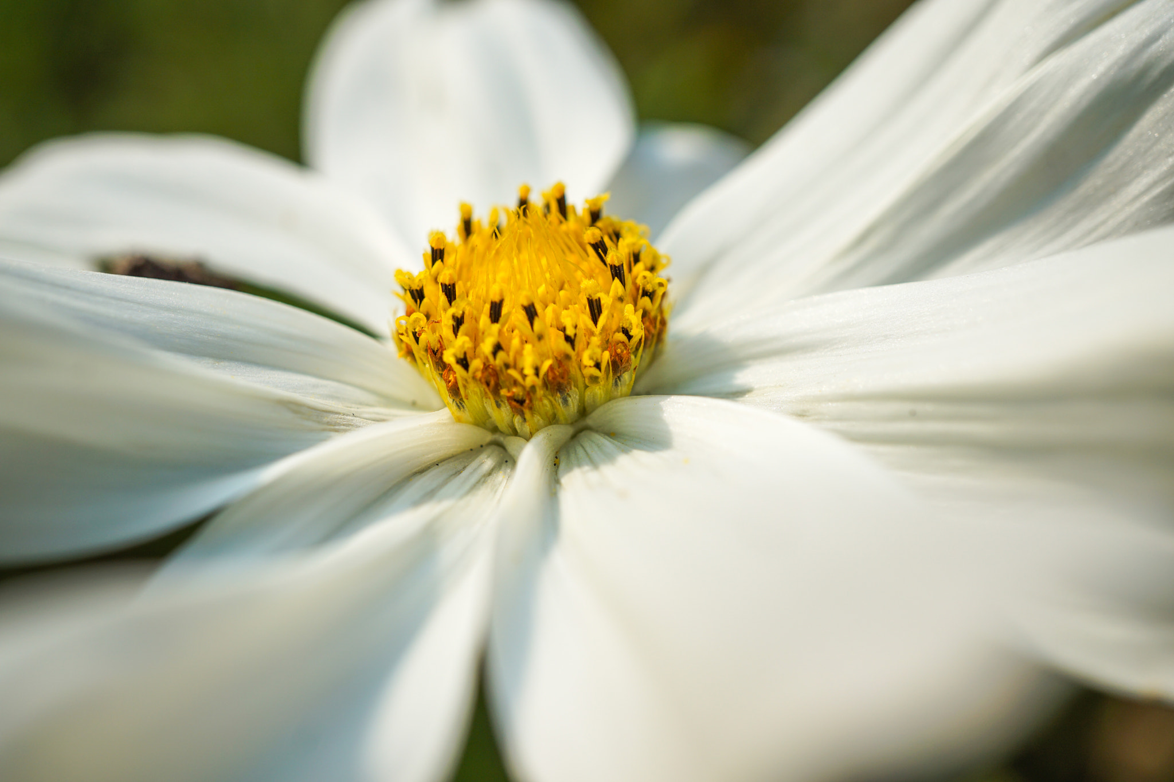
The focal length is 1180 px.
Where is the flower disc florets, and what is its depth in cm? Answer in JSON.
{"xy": [534, 312], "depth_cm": 4.9}
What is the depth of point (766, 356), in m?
0.049
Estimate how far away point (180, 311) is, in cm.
4.8
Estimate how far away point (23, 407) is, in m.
0.041
